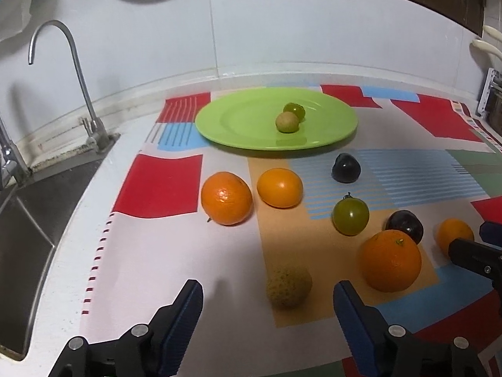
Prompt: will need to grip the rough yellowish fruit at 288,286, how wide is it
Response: About 2.7 cm, judging by the image.

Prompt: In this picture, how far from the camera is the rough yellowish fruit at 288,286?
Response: Approximately 12.7 cm.

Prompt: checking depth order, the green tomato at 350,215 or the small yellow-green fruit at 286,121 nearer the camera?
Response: The green tomato, I think.

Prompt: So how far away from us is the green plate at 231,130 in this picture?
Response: It's roughly 28.0 cm from the lens.

